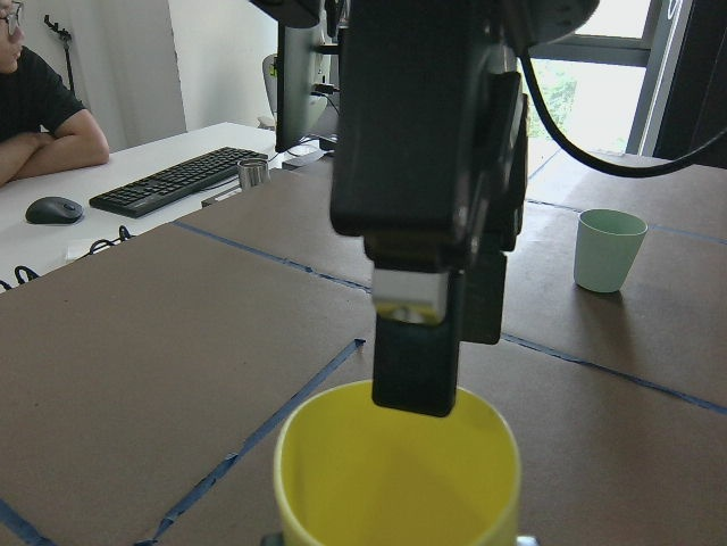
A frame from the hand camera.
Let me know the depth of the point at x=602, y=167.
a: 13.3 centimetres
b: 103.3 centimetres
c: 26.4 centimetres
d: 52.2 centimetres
c
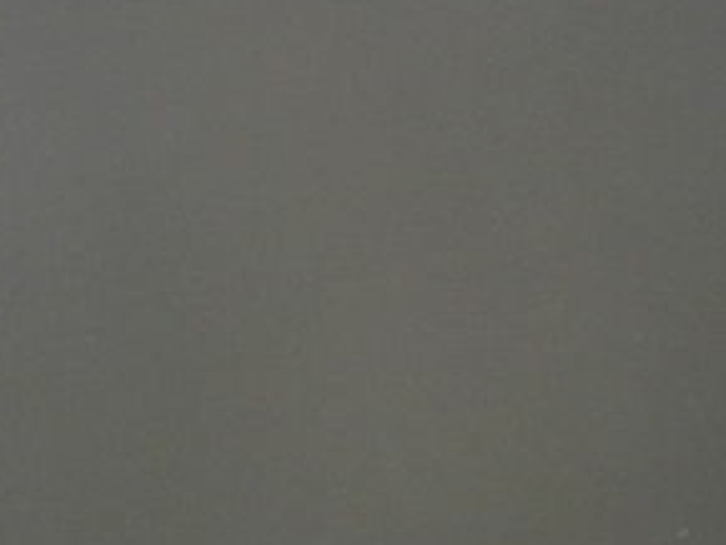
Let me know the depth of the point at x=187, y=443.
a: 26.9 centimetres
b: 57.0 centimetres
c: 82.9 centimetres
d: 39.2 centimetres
d
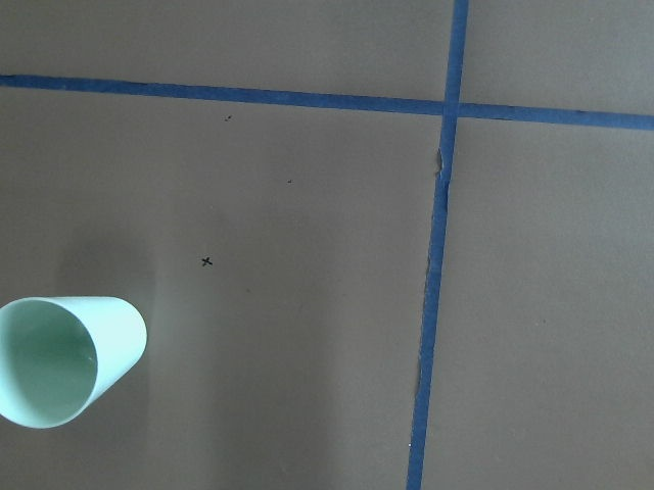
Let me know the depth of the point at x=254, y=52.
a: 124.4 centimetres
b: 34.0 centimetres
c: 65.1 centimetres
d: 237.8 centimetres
b
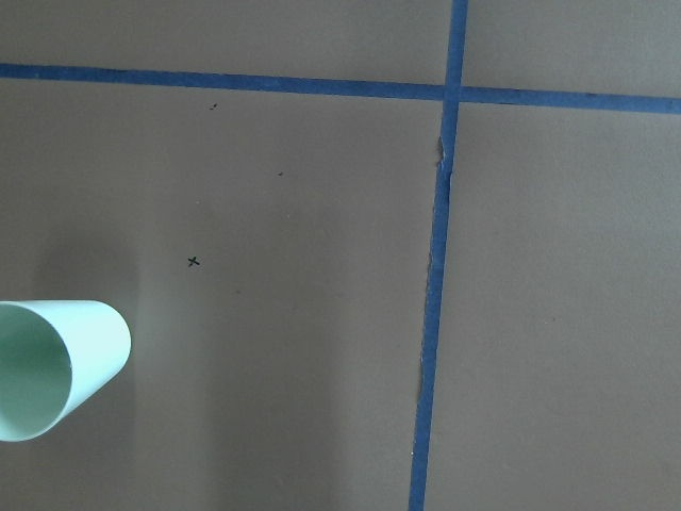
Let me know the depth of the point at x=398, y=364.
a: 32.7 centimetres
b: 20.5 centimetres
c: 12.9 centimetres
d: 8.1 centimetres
a
